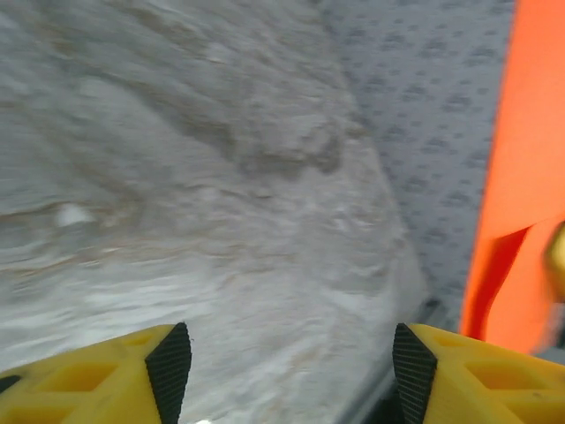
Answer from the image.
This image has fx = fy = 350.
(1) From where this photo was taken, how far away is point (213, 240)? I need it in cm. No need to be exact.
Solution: 35
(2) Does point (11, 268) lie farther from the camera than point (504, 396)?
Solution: yep
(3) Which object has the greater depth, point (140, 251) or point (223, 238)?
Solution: point (223, 238)
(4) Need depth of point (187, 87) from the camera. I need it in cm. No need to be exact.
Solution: 39
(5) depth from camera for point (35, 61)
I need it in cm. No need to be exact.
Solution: 28
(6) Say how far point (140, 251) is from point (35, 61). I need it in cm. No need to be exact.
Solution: 17
